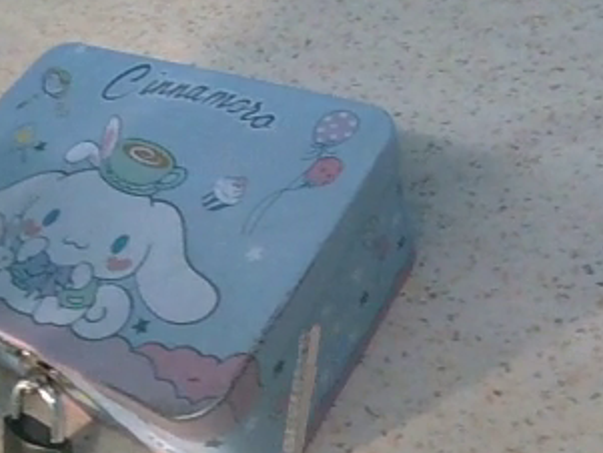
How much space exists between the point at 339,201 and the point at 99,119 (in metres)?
0.113

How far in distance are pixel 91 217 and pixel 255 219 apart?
0.063 metres

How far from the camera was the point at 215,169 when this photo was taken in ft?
0.895

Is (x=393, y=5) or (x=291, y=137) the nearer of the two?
(x=291, y=137)

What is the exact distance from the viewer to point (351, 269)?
0.265 m

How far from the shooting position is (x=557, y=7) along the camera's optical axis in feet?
1.305

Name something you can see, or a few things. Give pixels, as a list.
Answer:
- key (291, 449)

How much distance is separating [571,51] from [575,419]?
187 mm

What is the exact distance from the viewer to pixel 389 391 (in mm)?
287

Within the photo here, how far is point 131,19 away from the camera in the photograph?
486mm

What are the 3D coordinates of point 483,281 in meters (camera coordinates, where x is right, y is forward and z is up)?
(0.071, 0.307, -0.022)

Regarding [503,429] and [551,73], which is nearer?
[503,429]

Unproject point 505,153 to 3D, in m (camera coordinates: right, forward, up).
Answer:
(0.088, 0.347, 0.031)

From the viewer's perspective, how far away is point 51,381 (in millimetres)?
274

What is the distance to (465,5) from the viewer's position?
0.417 meters

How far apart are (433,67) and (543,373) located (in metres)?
0.175

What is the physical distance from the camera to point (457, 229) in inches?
12.85

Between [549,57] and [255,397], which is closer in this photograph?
[255,397]
